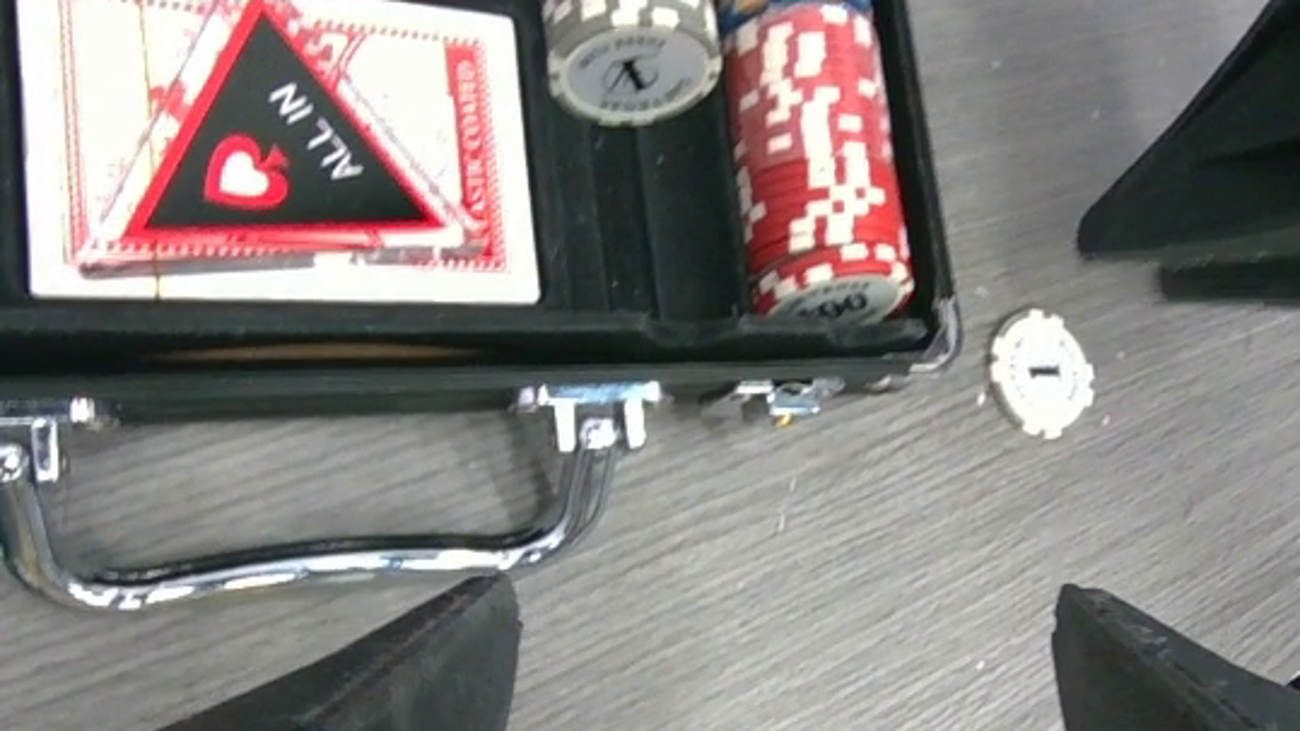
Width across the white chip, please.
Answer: 3.7 centimetres.
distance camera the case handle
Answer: 17.0 centimetres.
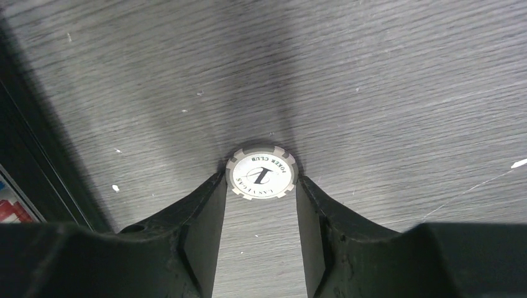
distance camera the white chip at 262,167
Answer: 14.0 centimetres.
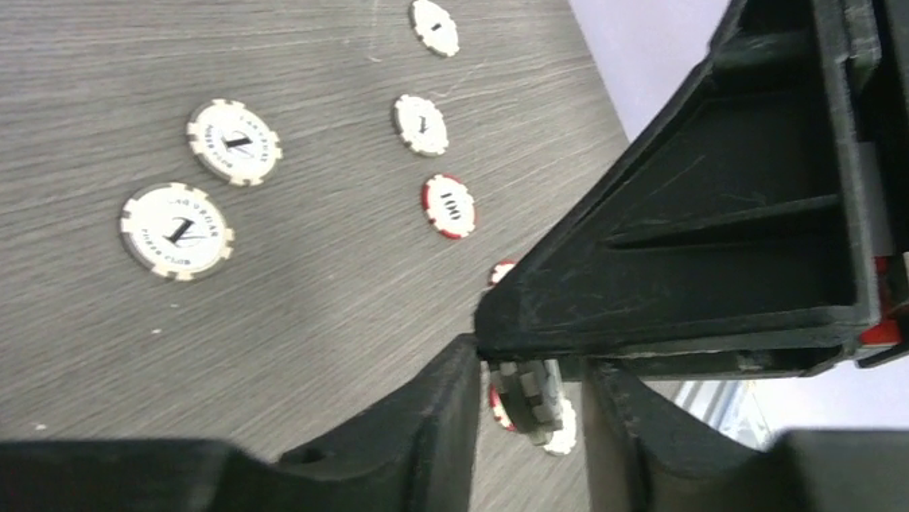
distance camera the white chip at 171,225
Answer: 22.5 centimetres.
